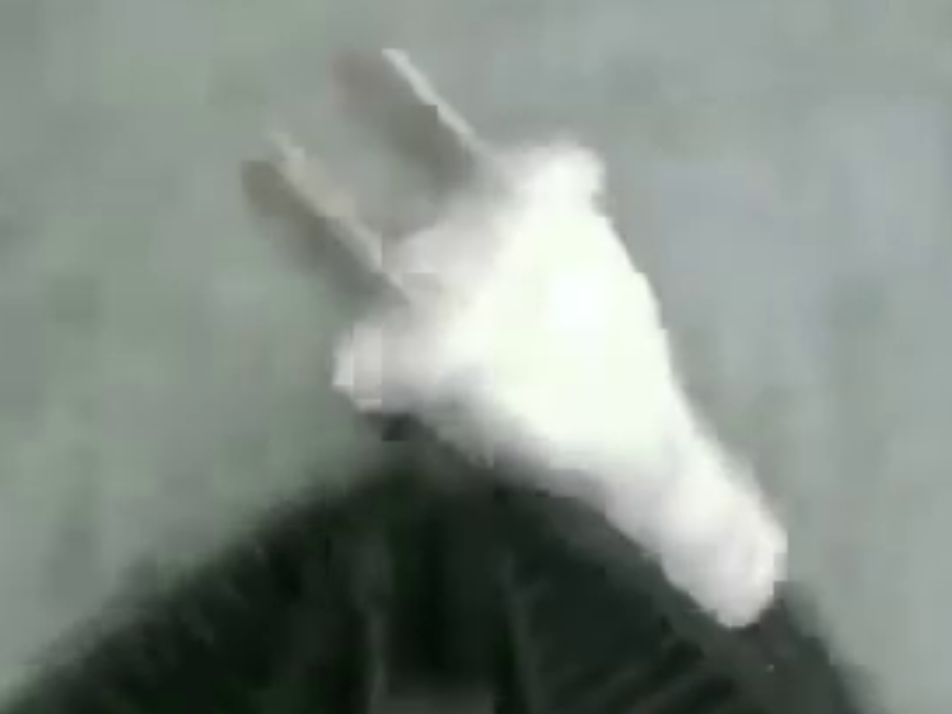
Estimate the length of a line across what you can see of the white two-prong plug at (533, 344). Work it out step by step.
Real size ≈ 2.0 cm
Endpoints: (467, 461), (608, 215)
Apparent size = √((608 − 467)² + (461 − 215)²) = 284 px
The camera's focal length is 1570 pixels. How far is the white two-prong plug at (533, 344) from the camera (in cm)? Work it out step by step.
Distance from the camera = focal length × real size ÷ apparent size = 1570 × 2.0 ÷ 284 = 11.1 cm
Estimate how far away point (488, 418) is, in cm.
11.0
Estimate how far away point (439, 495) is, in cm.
11.1
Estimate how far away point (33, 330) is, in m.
0.099
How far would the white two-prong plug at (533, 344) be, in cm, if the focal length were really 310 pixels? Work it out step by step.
Distance from the camera = focal length × real size ÷ apparent size = 310 × 2.0 ÷ 284 = 2.2 cm
